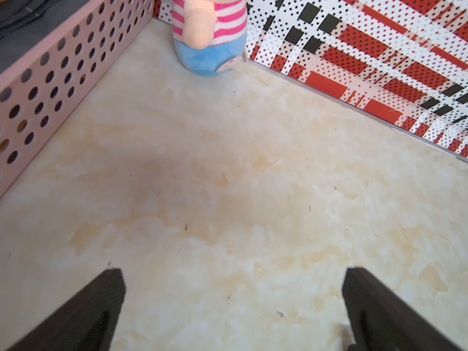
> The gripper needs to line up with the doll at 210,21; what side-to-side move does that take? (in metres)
Close to 0.018 m to the left.
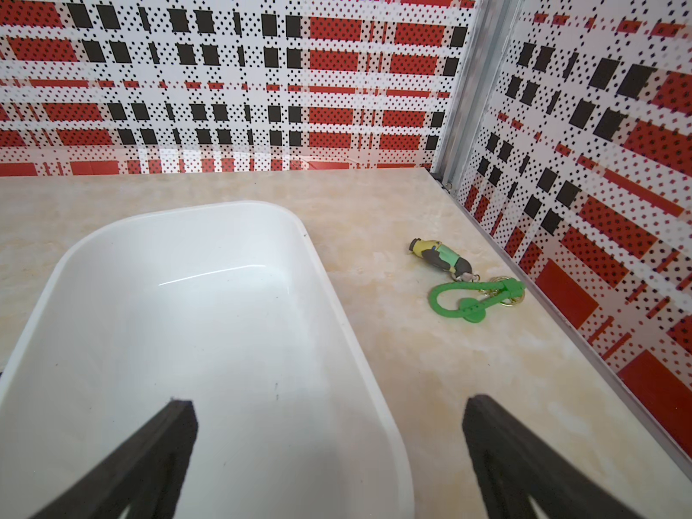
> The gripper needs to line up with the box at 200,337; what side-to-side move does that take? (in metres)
Close to 0.099 m to the left.
